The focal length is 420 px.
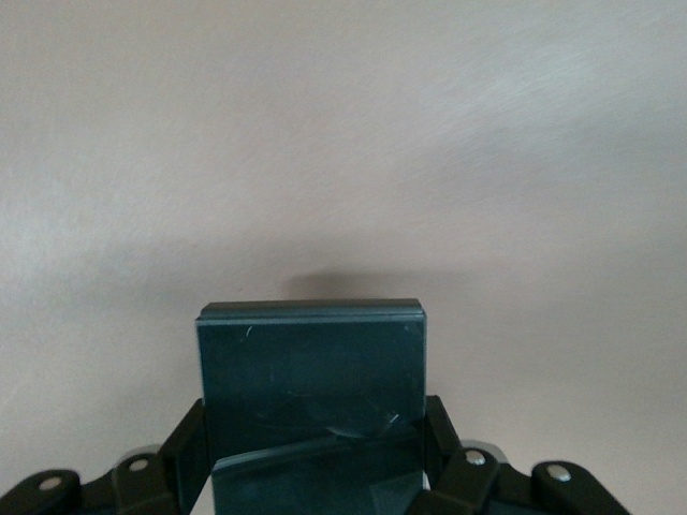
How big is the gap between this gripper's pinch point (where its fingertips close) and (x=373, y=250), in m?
0.068

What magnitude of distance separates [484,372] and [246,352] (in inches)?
4.40

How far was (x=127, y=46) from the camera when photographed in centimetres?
16.4

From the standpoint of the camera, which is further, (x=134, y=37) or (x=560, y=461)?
(x=134, y=37)

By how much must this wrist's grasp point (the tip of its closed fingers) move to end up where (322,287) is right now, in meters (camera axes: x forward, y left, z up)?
(0.015, -0.001, 0.048)

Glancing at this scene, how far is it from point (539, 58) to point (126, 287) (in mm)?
196

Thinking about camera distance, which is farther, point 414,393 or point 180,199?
point 180,199

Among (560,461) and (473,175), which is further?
(473,175)

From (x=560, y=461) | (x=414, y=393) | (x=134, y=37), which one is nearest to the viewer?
(x=560, y=461)

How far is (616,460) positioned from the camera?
0.191 metres

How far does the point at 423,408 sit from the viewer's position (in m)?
0.130

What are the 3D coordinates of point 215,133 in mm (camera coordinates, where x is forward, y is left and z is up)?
(169, 53, 51)

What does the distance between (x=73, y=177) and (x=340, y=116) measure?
11.4cm

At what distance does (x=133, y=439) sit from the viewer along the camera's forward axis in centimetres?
19.0

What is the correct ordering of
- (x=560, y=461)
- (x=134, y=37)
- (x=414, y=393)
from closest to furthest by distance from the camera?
(x=560, y=461) → (x=414, y=393) → (x=134, y=37)

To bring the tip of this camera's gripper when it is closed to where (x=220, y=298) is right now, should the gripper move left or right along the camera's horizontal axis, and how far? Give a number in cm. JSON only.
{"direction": "left", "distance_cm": 4.3}

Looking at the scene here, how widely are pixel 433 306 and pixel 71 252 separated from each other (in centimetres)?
15.7

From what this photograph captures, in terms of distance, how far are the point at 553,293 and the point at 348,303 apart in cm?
10.1

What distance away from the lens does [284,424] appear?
5.07 inches

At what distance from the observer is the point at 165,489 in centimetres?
9.5

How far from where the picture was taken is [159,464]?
11.0 centimetres

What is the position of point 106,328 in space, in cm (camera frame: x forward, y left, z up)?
(18.2, 10.6, -3.1)

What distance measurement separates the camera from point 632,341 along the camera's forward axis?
18.2 cm

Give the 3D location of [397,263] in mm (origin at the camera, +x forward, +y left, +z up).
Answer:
(177, -22, -2)

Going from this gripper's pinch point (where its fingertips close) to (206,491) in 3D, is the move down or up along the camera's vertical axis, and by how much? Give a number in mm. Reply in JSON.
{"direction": "down", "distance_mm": 46}

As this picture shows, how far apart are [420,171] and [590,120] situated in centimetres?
7.2

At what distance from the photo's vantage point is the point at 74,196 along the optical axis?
0.568ft
